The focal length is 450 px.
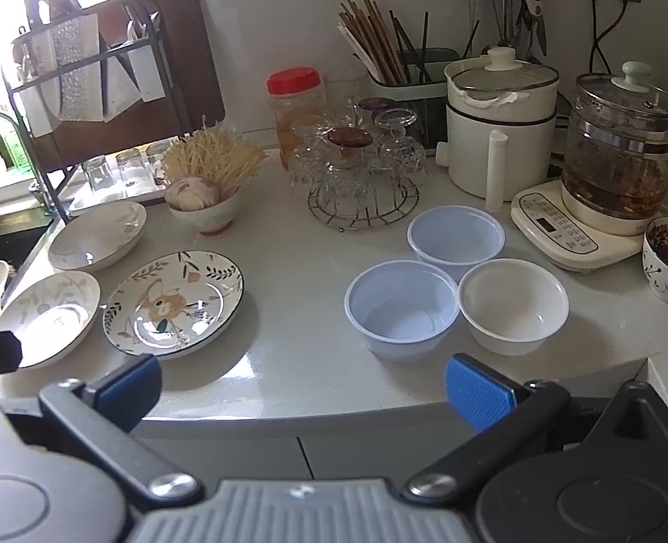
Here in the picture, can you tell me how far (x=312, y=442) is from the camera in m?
0.429

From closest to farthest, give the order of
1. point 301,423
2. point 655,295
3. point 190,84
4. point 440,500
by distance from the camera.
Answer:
point 440,500 → point 301,423 → point 655,295 → point 190,84

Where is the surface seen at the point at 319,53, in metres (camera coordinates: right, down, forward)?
(-0.022, -0.393, 0.733)

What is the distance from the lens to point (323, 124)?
23.18 inches

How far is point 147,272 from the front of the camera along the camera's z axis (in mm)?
561

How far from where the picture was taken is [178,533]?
0.150 feet

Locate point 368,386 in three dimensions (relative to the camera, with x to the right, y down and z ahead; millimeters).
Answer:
(35, 112, 425)

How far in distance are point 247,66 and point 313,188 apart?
27.1 centimetres

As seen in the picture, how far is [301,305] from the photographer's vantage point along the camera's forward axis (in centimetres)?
51.9

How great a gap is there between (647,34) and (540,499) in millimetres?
1057

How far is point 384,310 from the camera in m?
0.494

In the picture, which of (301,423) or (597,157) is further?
(597,157)

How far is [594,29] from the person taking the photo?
68.5 cm

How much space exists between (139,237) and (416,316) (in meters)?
0.424

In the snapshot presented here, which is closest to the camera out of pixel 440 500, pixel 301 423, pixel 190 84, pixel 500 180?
pixel 440 500

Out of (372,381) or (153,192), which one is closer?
(372,381)

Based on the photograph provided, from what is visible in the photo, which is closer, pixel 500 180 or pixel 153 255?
pixel 500 180

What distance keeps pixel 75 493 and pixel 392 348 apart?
38.1 centimetres

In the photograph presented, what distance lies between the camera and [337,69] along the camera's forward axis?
0.748 meters

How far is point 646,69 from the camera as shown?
0.399m

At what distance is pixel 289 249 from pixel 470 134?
0.302 m

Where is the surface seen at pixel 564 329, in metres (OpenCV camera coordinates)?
(0.255, 0.066, 0.440)

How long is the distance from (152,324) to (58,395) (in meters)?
0.465
